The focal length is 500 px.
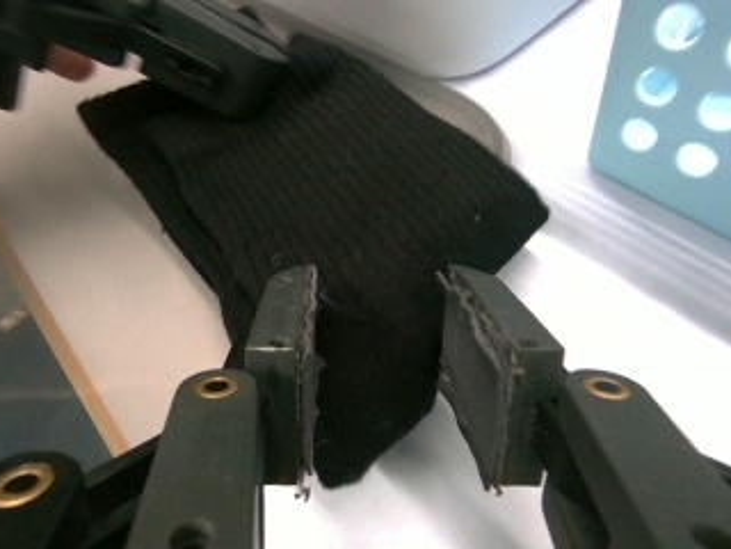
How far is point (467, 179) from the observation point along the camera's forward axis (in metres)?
0.126

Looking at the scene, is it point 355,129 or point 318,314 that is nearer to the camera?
point 318,314

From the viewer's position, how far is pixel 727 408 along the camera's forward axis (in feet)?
0.384

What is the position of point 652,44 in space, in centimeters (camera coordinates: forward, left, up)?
(11.7, -6.5, 5.2)

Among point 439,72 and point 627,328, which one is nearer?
point 627,328

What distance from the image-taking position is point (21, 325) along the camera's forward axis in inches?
6.22

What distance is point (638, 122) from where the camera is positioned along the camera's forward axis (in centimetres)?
13.3

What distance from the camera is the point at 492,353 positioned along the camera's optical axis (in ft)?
0.255

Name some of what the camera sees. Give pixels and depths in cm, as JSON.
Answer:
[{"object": "sock", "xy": [334, 181], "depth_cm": 13.4}]

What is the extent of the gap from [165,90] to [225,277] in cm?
8.1

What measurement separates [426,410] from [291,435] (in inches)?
1.49

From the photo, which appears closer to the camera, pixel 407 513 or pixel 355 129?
pixel 407 513

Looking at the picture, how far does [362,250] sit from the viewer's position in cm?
11.4

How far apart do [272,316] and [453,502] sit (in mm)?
65

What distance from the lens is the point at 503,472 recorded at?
76 millimetres

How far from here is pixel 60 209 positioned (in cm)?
18.7

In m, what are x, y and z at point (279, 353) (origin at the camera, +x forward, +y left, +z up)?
(0.072, 0.013, -0.012)

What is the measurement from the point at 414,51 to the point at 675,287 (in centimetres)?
11.7
